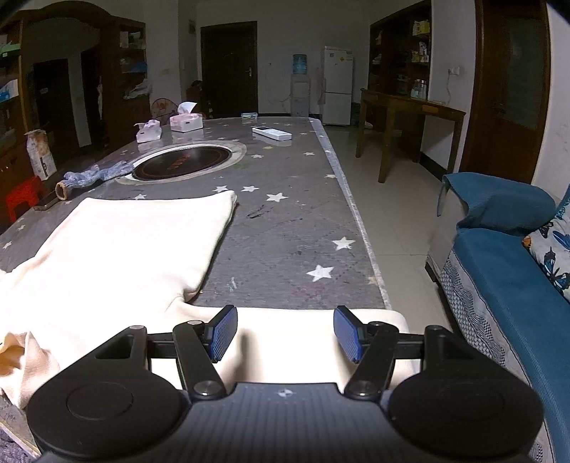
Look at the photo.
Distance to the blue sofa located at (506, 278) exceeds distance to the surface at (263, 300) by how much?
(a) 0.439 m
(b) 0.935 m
(a) 0.439 m
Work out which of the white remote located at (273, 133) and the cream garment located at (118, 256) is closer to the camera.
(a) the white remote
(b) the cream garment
(b) the cream garment
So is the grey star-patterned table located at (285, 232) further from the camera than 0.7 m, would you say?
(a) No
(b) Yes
(a) No
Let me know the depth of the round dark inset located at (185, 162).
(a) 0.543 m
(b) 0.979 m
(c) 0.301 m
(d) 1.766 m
(a) 0.543 m
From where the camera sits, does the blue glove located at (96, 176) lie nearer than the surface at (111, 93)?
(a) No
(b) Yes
(b) Yes
